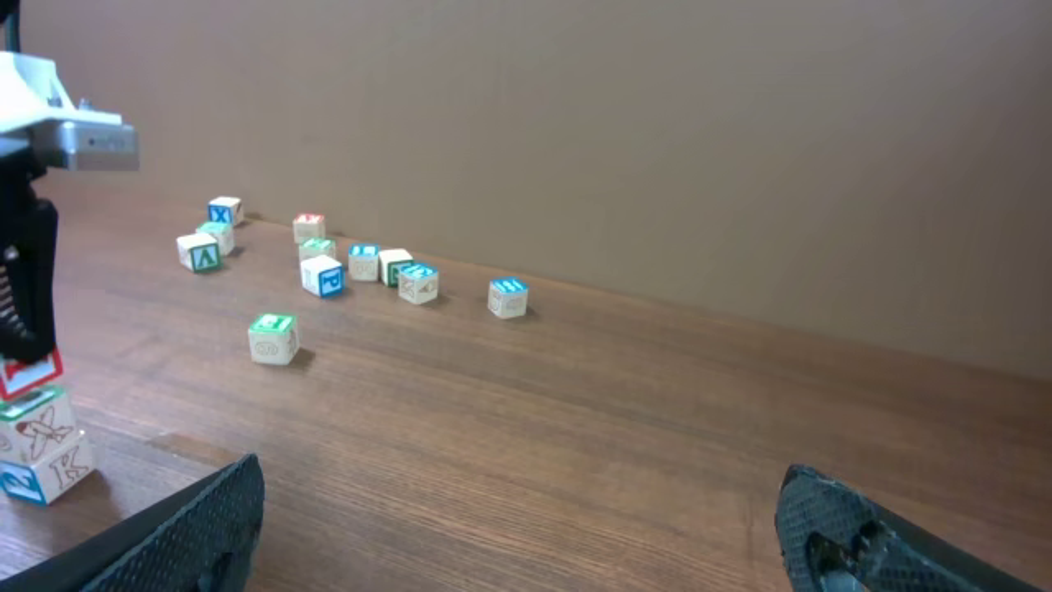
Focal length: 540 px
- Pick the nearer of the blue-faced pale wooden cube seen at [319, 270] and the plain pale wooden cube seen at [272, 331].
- The plain pale wooden cube.
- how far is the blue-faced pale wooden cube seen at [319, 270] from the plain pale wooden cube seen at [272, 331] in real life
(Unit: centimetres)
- 12.7 centimetres.
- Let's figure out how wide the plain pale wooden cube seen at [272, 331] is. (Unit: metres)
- 0.038 metres.
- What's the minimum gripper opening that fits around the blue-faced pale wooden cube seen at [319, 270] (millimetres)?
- 41 millimetres.
